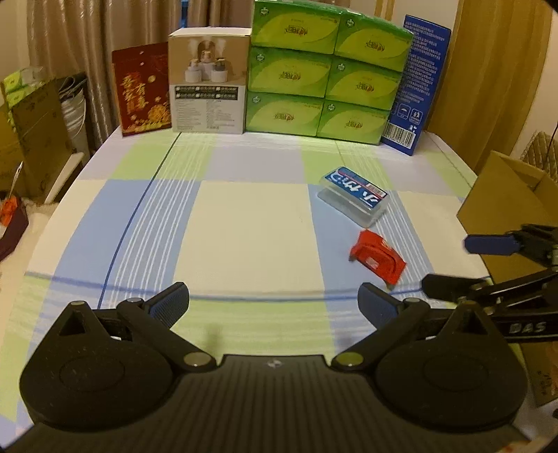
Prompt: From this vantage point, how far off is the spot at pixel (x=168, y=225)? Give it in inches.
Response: Roughly 10.8 inches.

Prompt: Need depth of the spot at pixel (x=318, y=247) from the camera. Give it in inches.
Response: Roughly 10.9 inches.

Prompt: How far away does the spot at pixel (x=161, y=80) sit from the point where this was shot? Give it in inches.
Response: Roughly 13.9 inches.

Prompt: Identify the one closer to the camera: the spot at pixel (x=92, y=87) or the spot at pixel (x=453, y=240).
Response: The spot at pixel (x=453, y=240).

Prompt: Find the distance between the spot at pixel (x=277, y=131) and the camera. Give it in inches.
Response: Roughly 17.4 inches.

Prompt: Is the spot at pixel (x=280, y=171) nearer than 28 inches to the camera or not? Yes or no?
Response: Yes.

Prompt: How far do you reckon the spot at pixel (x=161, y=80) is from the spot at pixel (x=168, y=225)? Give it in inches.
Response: Roughly 10.2 inches.

